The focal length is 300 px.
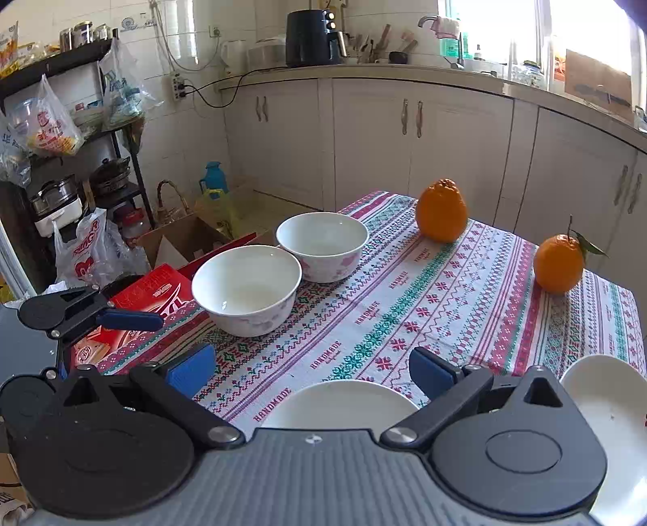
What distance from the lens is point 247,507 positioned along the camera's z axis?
3.5 centimetres

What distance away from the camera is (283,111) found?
1.329 m

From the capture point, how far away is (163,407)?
0.214ft

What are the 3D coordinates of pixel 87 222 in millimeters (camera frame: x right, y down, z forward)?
(-776, -190, 813)

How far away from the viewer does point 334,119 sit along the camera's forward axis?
117.8 centimetres

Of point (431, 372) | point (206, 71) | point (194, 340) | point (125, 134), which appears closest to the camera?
point (431, 372)

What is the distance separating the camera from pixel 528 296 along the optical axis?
0.321 metres

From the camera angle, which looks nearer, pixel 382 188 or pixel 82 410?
pixel 82 410

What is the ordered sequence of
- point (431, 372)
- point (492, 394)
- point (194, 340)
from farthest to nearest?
point (194, 340) > point (431, 372) > point (492, 394)

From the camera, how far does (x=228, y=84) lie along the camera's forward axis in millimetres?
1417

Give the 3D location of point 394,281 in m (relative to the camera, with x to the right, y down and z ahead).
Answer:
(0.098, 0.004, 0.357)

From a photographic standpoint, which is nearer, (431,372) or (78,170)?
(431,372)

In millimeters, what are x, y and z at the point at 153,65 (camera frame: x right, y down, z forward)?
(-857, -1141, 1148)

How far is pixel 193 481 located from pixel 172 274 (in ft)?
2.170

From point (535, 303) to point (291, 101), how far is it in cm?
135.5

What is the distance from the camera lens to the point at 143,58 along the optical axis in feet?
3.561

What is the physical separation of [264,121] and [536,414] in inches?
65.88

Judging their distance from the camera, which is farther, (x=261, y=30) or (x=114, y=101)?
(x=261, y=30)

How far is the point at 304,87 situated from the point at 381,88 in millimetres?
394

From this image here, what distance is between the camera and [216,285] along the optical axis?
1.018 feet

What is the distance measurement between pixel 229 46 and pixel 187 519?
6.309 ft

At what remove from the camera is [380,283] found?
1.167 feet

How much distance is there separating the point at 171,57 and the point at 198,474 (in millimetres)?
1866
